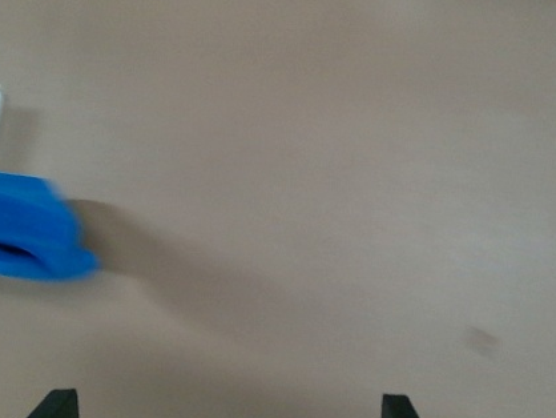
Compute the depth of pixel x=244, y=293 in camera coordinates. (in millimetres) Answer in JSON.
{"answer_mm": 602}

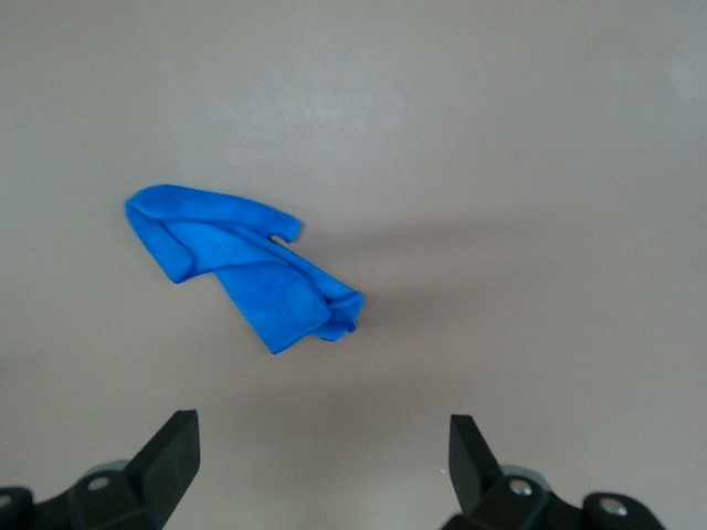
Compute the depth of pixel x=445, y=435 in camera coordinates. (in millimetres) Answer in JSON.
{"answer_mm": 556}

